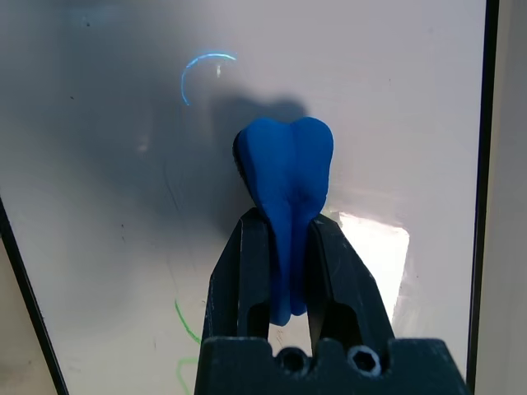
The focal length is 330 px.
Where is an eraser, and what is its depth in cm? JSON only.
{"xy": [286, 178], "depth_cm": 11.1}
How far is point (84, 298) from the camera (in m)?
0.147
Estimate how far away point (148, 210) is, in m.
0.142
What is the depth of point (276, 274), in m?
0.111
